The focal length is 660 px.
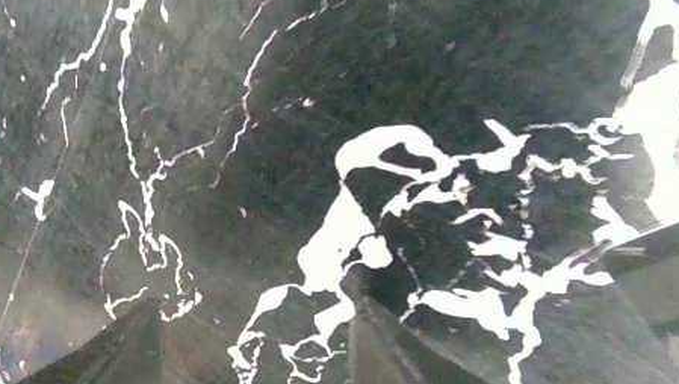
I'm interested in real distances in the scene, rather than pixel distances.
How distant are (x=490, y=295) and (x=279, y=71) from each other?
63 millimetres

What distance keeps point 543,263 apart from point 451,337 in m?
0.030

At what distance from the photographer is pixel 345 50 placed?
0.120 meters

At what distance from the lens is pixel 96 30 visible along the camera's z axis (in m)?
0.135

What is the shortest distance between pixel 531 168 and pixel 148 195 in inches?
3.44

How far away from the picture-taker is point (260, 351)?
0.173 meters

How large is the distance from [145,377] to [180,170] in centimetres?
5.0

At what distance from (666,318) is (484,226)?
0.037 m

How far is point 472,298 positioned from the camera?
141 millimetres

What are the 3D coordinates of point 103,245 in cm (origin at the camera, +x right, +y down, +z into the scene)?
(-6.4, 1.5, 17.1)

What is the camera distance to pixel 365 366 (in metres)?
0.124

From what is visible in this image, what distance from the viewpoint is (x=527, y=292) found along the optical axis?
0.135 metres

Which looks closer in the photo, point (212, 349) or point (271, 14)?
point (271, 14)

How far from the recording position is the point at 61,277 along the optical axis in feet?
0.609

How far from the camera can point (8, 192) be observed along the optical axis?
0.568 feet

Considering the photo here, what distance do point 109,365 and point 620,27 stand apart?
92 mm

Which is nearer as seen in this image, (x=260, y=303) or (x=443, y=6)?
(x=443, y=6)

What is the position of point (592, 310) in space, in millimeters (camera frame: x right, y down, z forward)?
(49, 23, 133)

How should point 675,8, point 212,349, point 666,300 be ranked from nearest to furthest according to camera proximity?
point 675,8 → point 666,300 → point 212,349

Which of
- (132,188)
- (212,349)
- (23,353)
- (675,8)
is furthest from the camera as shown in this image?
(23,353)

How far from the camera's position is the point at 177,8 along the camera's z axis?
12.6 cm

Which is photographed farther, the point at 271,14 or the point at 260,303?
the point at 260,303

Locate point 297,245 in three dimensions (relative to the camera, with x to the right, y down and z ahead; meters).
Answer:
(-0.010, 0.012, 0.149)
